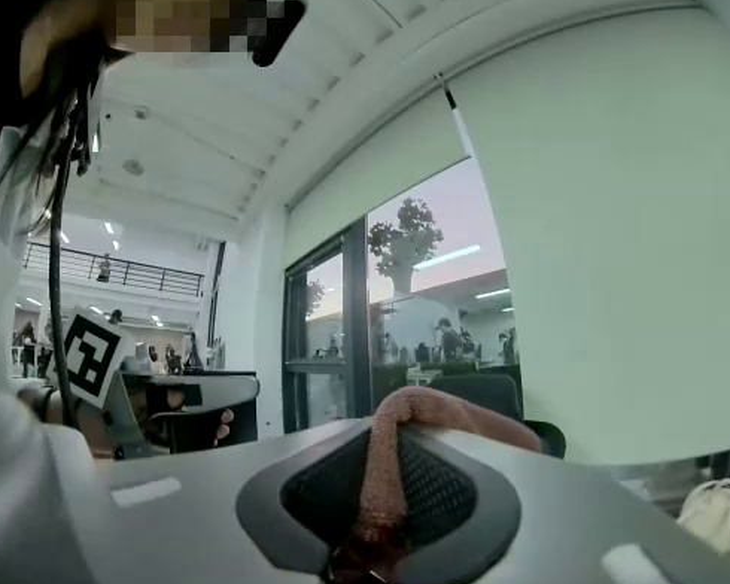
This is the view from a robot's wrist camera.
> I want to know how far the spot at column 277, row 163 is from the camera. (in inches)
76.9 inches.
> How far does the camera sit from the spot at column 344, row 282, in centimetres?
139.2 centimetres.
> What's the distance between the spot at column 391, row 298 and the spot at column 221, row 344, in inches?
106.9 inches.
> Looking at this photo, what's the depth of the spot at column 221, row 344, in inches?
108.4 inches.
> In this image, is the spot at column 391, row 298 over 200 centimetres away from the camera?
No.
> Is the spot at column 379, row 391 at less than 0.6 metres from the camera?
No.
